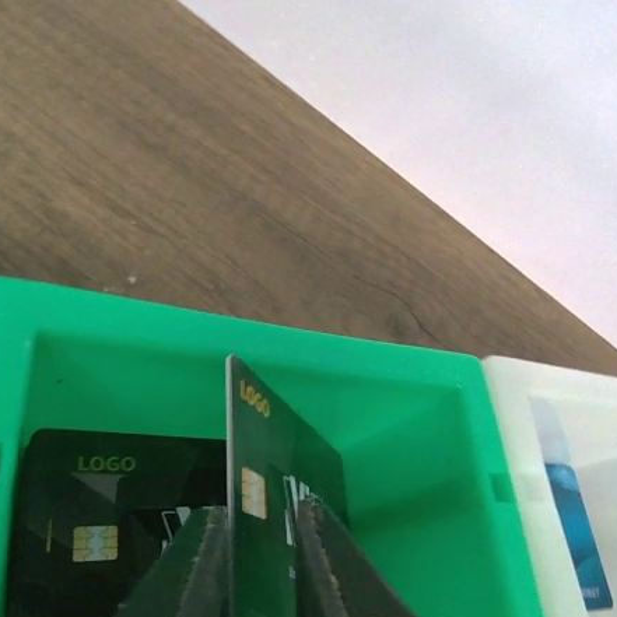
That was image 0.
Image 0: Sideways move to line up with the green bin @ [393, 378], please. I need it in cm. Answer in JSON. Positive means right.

{"right_cm": 3.3}

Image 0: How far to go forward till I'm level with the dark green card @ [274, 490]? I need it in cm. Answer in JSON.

{"estimate_cm": 1.2}

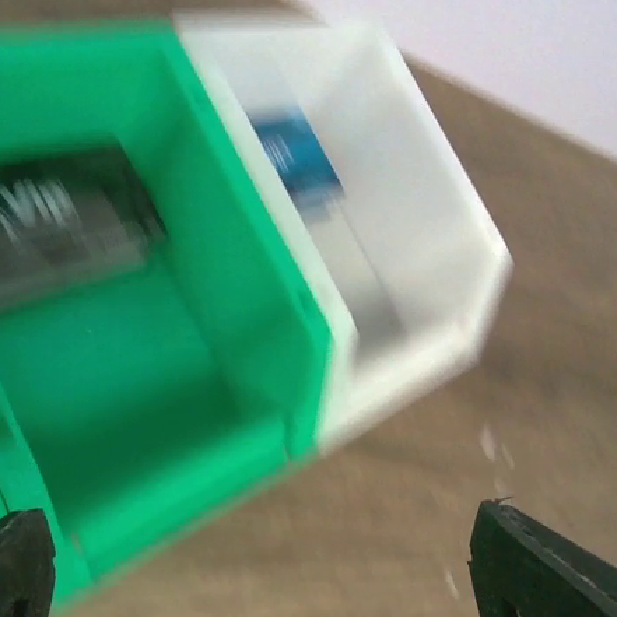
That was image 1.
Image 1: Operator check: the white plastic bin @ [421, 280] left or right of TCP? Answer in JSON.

{"estimate": "right"}

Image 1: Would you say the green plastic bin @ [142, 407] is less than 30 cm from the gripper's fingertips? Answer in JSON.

{"estimate": true}

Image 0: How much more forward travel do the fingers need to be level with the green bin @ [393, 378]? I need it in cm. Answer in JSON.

{"estimate_cm": 4.8}

